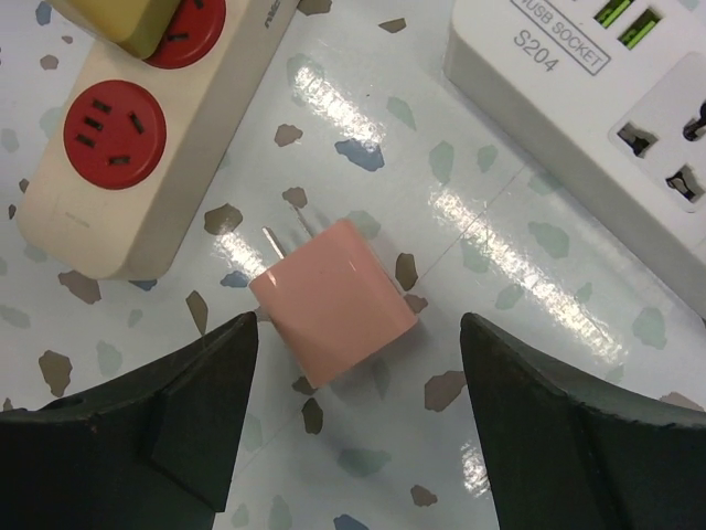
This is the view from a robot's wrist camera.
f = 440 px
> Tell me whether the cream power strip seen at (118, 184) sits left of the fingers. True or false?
True.
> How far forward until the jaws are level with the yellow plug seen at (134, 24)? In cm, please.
5.3 cm.
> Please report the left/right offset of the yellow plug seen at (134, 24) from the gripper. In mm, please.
65 mm to the left.
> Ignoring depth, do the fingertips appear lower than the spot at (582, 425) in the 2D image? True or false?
False.
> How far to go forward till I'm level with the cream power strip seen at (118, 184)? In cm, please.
3.3 cm.
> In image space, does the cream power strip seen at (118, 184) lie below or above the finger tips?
Above.
